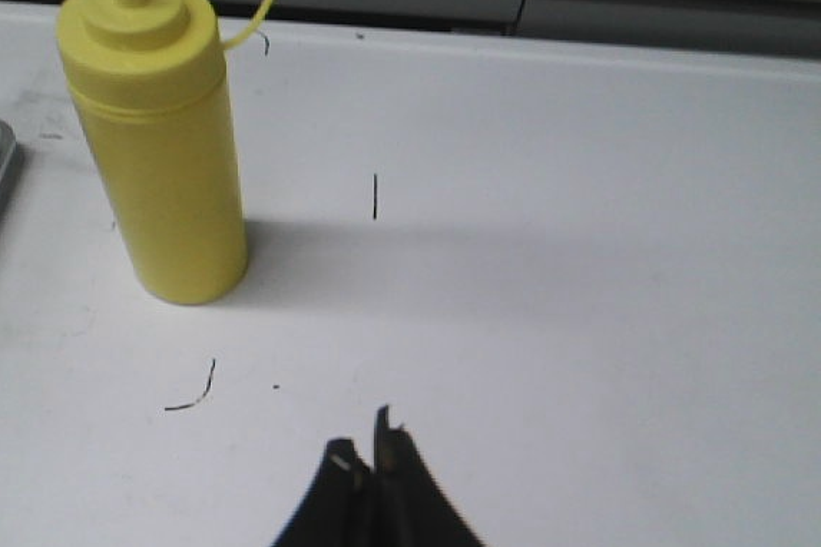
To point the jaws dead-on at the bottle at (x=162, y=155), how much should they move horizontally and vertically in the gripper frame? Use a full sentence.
The in-plane displacement between the gripper axis and the bottle at (x=162, y=155) amounts to 8.6cm left and 2.3cm up.
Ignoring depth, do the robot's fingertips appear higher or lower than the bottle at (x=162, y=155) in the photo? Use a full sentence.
In the photo, the robot's fingertips appear lower than the bottle at (x=162, y=155).
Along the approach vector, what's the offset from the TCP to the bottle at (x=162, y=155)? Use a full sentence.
Ignoring sideways offset, the bottle at (x=162, y=155) is ahead of the fingertips along the gripper's axis by 19.7cm.
